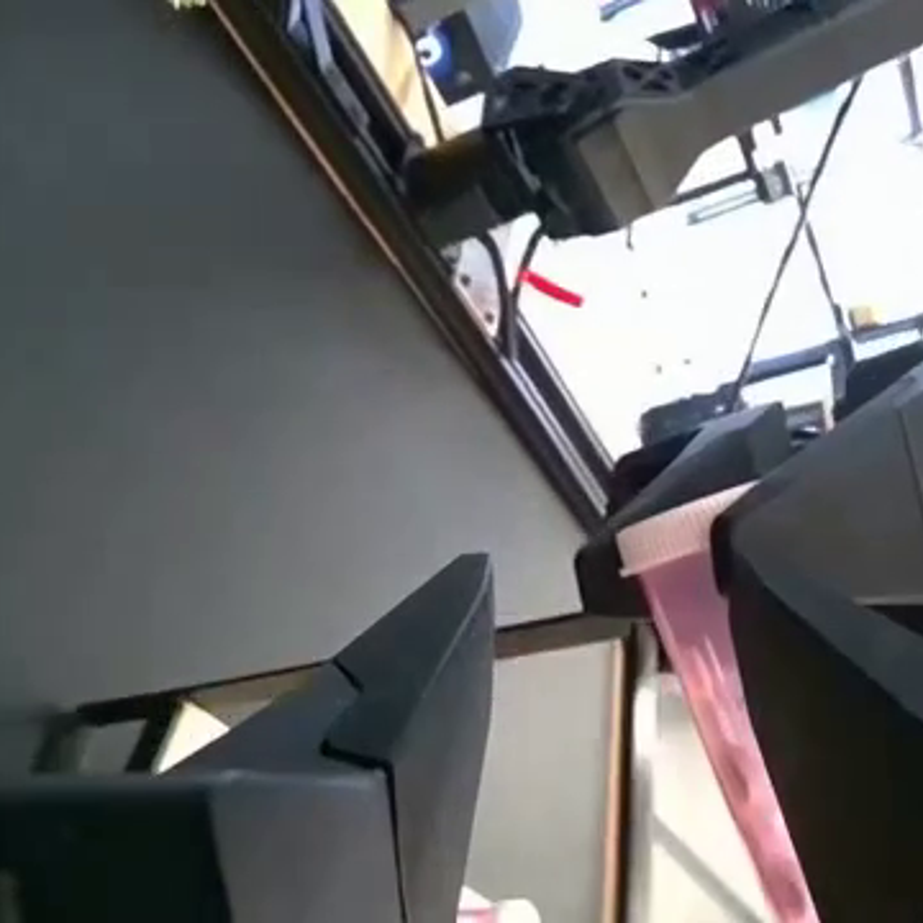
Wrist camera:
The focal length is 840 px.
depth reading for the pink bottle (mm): 117
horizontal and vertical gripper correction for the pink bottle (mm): right: 5, then up: 3
